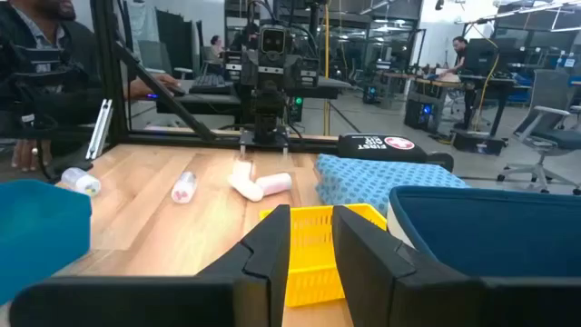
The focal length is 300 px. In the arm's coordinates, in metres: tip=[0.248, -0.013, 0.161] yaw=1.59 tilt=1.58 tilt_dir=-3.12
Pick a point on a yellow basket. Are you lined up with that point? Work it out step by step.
Yellow basket: pixel (313, 282)
Where the gripper would land if it went straight down: below the image
Offset right in the image ~ 0.028 m
Offset up in the image ~ 0.134 m
Image right, in the arm's axes = (cos(yaw), sin(yaw)) = (cos(1.59), sin(1.59)) = (-0.019, 1.000)
Image up, in the arm's axes = (-sin(yaw), cos(yaw)) = (-1.000, -0.019)
Move = offset right * image right + offset up * image up = 0.028 * (-0.019, 1.000) + 0.134 * (-1.000, -0.019) = (-0.135, 0.025) m
Goal = tip + move = (0.248, -0.013) + (-0.135, 0.025) = (0.113, 0.012) m
Length of the move = sqrt((-0.135)**2 + 0.025**2) = 0.137 m
Lined up (within 0.02 m)? 0.137 >= 0.02, so no
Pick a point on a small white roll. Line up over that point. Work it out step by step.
Small white roll: pixel (275, 183)
Where the gripper would land if it went straight down: below the image
Offset right in the image ~ -0.021 m
Offset up in the image ~ 0.388 m
Image right, in the arm's axes = (cos(yaw), sin(yaw)) = (cos(1.59), sin(1.59)) = (-0.019, 1.000)
Image up, in the arm's axes = (-sin(yaw), cos(yaw)) = (-1.000, -0.019)
Move = offset right * image right + offset up * image up = -0.021 * (-0.019, 1.000) + 0.388 * (-1.000, -0.019) = (-0.388, -0.028) m
Goal = tip + move = (0.248, -0.013) + (-0.388, -0.028) = (-0.140, -0.041) m
Length of the move = sqrt((-0.388)**2 + (-0.028)**2) = 0.389 m
Lined up to begin with (within 0.02 m)? 0.389 >= 0.02, so no
